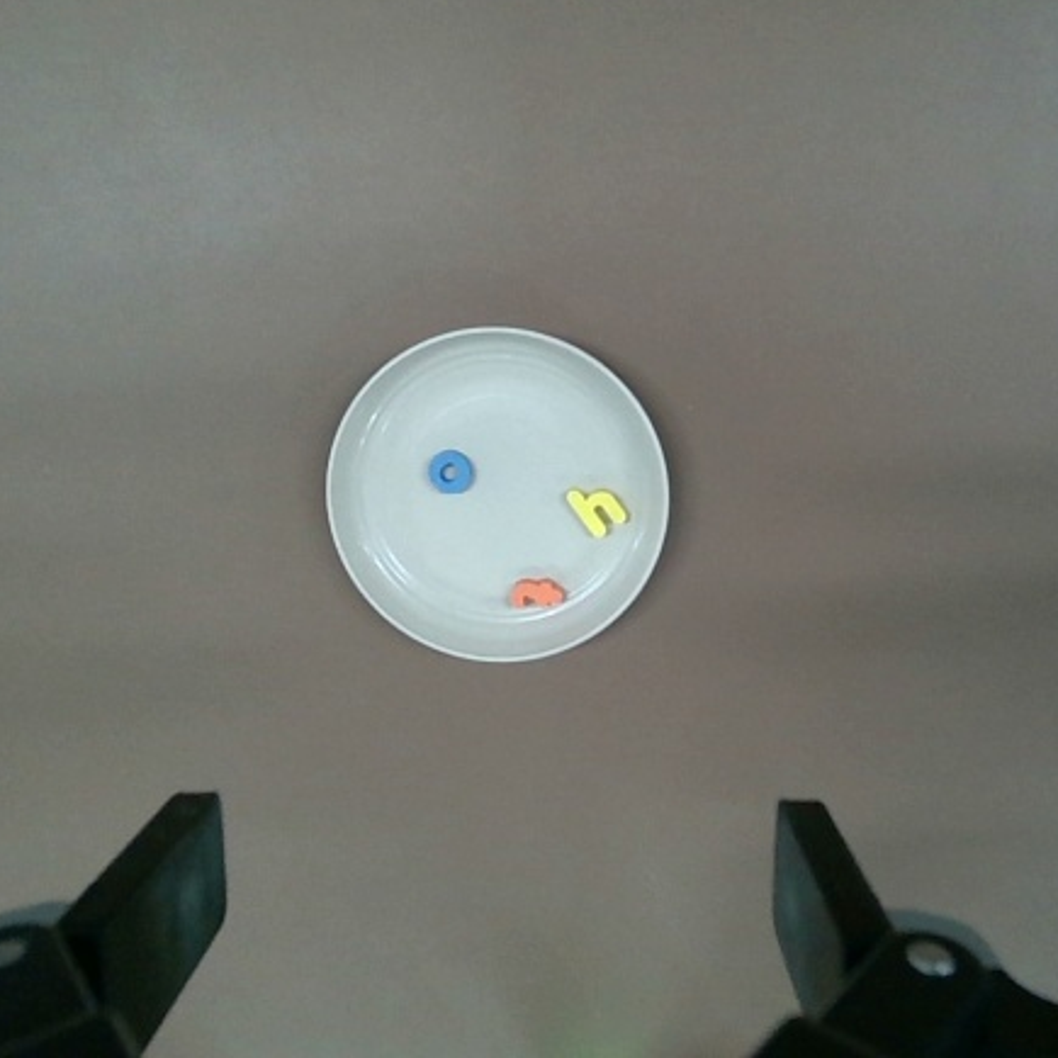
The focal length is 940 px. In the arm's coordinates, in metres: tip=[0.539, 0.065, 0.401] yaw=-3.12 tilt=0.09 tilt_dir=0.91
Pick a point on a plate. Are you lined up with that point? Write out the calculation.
Plate: at (497, 473)
Spot straight below the gripper: (583, 454)
Gap right in the image: about -0.051 m
Gap up in the image: about -0.011 m
Image right, in the arm's axes = (cos(yaw), sin(yaw)) = (cos(-3.12), sin(-3.12)) = (-1.000, -0.022)
Image up, in the arm's axes = (-sin(yaw), cos(yaw)) = (0.022, -1.000)
Move = gap right * image right + gap up * image up = -0.051 * (-1.000, -0.022) + (-0.011) * (0.022, -1.000) = (0.051, 0.012) m
Goal = tip + move = (0.539, 0.065) + (0.051, 0.012) = (0.590, 0.077) m
Distance to move = sqrt(0.051^2 + 0.012^2) = 0.052 m
Lined up (within 0.02 m)? 0.052 >= 0.02, so no
